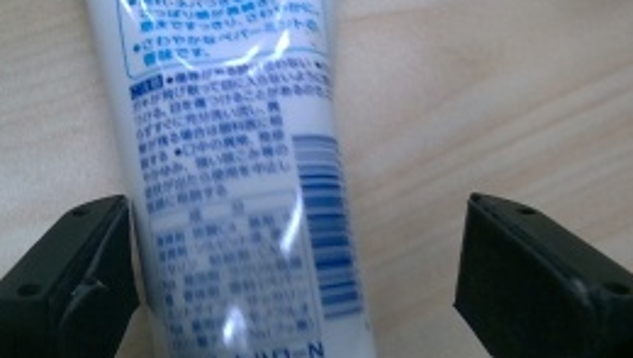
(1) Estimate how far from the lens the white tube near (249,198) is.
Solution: 3.7 inches
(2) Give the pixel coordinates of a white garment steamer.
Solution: I don't see the white garment steamer anywhere in the frame.
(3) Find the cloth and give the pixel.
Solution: I can't see the cloth here.
